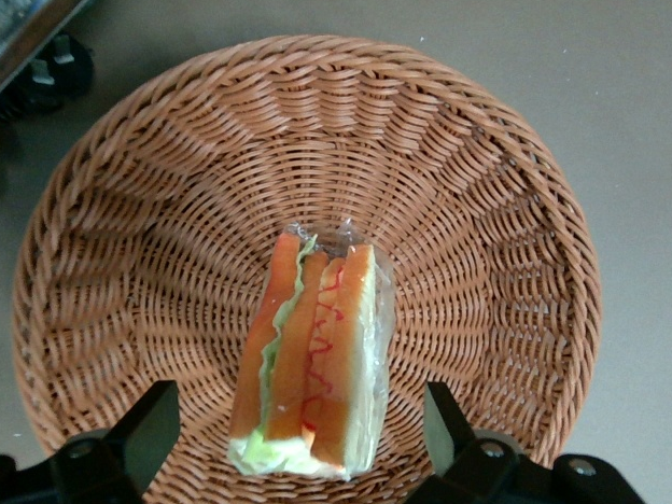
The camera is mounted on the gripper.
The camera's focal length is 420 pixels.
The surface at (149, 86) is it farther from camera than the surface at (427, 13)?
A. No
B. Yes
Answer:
A. No
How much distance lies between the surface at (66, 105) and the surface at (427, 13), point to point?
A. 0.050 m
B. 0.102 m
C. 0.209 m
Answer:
C. 0.209 m
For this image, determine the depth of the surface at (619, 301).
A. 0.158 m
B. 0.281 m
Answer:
B. 0.281 m
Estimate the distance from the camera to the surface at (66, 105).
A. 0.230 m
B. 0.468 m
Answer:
A. 0.230 m
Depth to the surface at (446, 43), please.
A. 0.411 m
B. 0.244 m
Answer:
B. 0.244 m
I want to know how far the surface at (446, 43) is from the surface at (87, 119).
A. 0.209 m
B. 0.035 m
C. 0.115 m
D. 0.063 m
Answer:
A. 0.209 m
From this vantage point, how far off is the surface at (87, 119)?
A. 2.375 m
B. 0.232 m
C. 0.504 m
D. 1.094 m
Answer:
B. 0.232 m
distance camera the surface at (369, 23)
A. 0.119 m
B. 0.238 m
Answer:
B. 0.238 m
